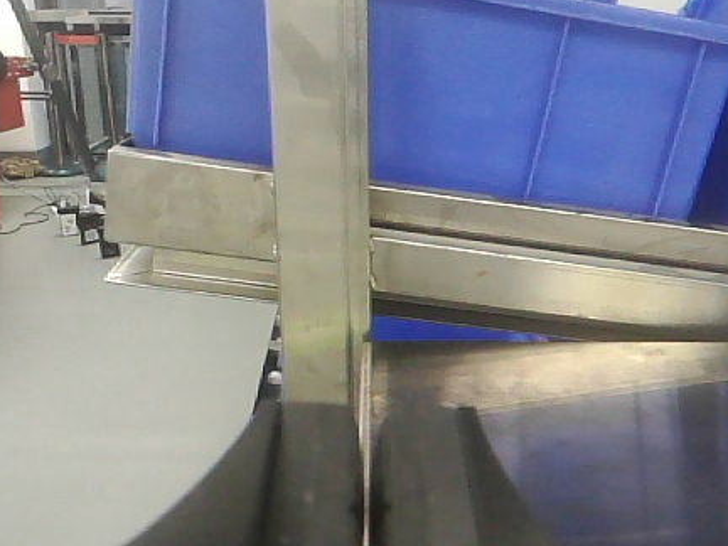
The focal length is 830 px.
larger camera distance pixel (418, 226) or pixel (462, 442) = pixel (418, 226)
larger camera distance the shelf post at pixel (317, 152) or pixel (59, 410) = pixel (59, 410)
larger camera distance pixel (56, 334) or pixel (268, 509) = pixel (56, 334)
dist the shelf post at pixel (317, 152) to pixel (331, 496) = 465 millimeters
Euclidean distance pixel (56, 334) to pixel (462, 442) = 2550 millimeters
pixel (289, 412) distance to camera = 112 millimeters
straight-line distance pixel (418, 226) to pixel (289, 412) = 506 millimeters
distance from pixel (268, 509) to pixel (59, 410) = 2068 millimeters
